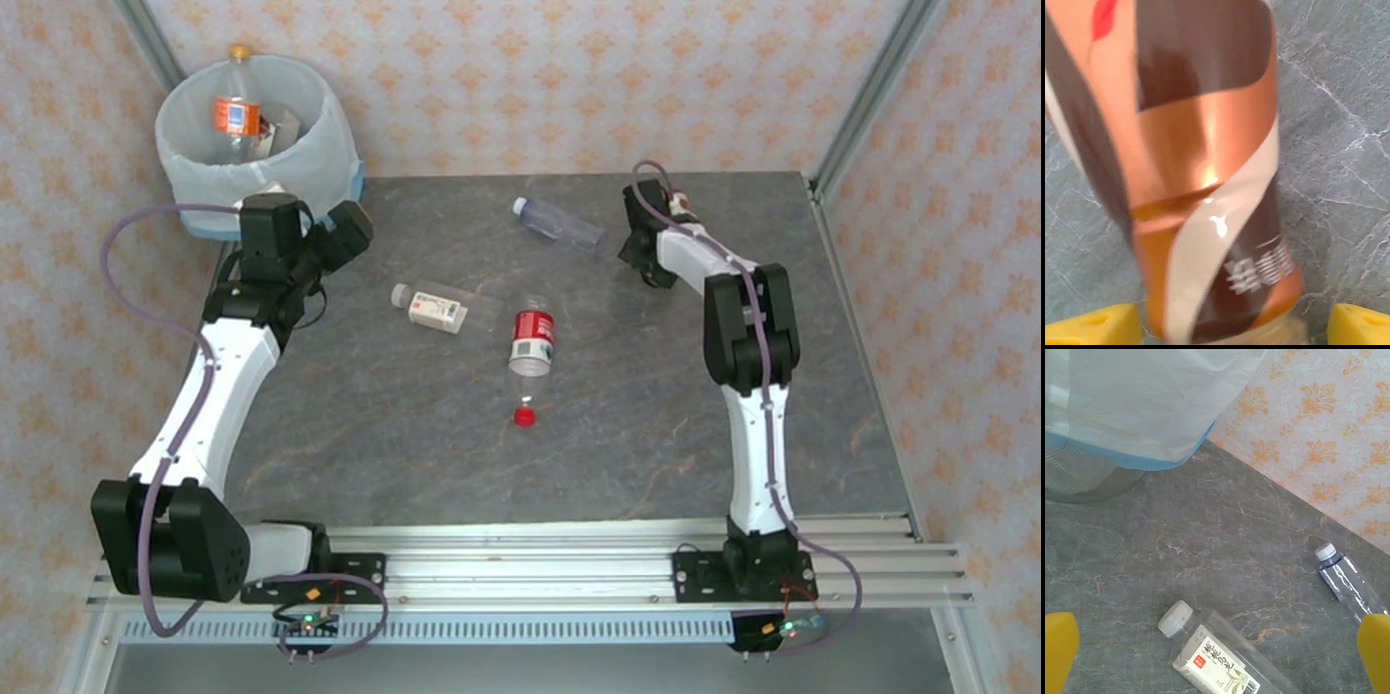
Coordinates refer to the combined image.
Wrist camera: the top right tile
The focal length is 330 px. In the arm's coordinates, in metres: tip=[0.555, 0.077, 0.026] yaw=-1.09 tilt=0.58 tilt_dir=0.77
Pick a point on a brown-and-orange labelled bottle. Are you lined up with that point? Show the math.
Brown-and-orange labelled bottle: at (1190, 165)
Spot straight below the gripper: (1235, 318)
Error right in the picture ≈ -0.002 m
Error up in the picture ≈ 0.039 m
Picture right, in the arm's axes = (cos(yaw), sin(yaw)) = (cos(-1.09), sin(-1.09)) = (0.462, -0.887)
Picture up, in the arm's axes = (-sin(yaw), cos(yaw)) = (0.887, 0.462)
Move = error right × picture right + error up × picture up = -0.002 × (0.462, -0.887) + 0.039 × (0.887, 0.462) = (0.034, 0.020) m
Target = tip + move = (0.555, 0.077) + (0.034, 0.020) = (0.589, 0.097) m
Length of the move = √(0.034² + 0.020²) = 0.039 m
Lined up (within 0.02 m)? 0.039 ≥ 0.02, so no
